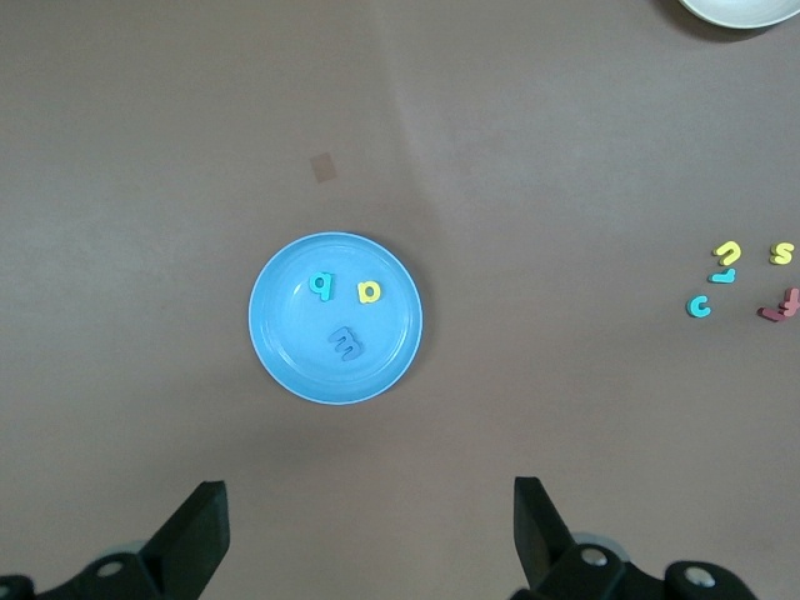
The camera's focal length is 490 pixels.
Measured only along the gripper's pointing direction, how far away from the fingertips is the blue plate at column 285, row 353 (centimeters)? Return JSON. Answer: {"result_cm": 40.5}
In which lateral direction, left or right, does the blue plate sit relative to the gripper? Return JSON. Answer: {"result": "left"}
